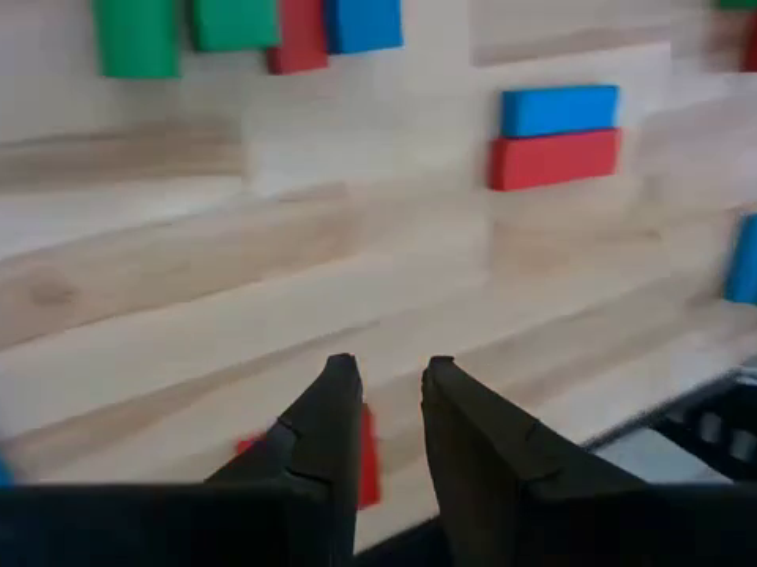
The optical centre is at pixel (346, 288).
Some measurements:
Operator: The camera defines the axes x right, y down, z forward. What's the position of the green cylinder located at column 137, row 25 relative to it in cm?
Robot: -7.4, -9.3, 17.9
